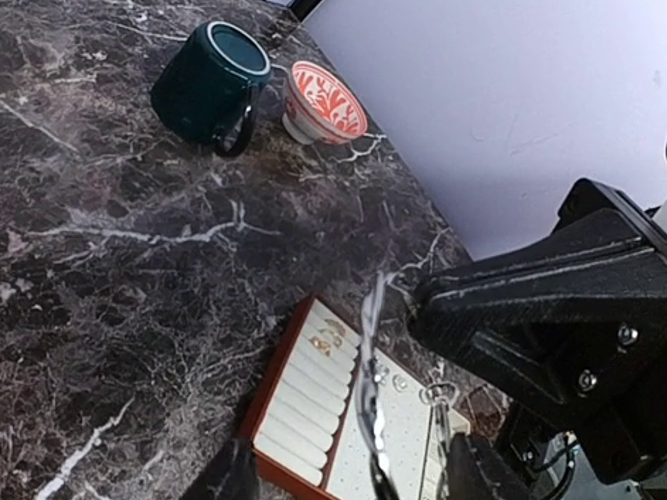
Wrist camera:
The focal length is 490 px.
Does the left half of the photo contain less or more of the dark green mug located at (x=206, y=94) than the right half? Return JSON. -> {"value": "more"}
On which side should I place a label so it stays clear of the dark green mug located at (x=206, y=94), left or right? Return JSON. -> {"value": "right"}
